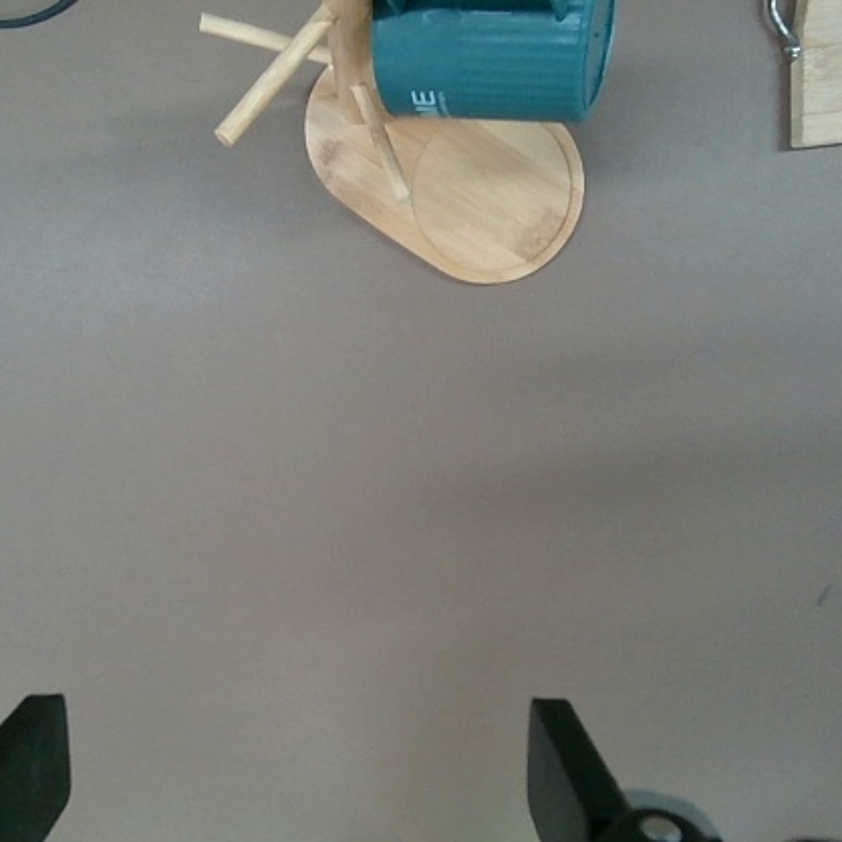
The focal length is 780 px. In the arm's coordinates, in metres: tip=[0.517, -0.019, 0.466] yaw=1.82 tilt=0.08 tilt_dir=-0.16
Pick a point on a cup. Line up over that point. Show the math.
Cup: at (492, 37)
Spot straight below the gripper: (352, 435)
Gap right in the image ≈ 0.071 m
Gap up in the image ≈ 0.210 m
Image right, in the arm's axes = (cos(yaw), sin(yaw)) = (cos(1.82), sin(1.82)) = (-0.247, 0.969)
Image up, in the arm's axes = (-sin(yaw), cos(yaw)) = (-0.969, -0.247)
Move = gap right * image right + gap up * image up = 0.071 * (-0.247, 0.969) + 0.210 * (-0.969, -0.247) = (-0.221, 0.017) m
Goal = tip + move = (0.517, -0.019) + (-0.221, 0.017) = (0.296, -0.002) m
Distance to move = sqrt((-0.221)^2 + 0.017^2) = 0.222 m
Already lined up (within 0.02 m)? 0.222 >= 0.02, so no
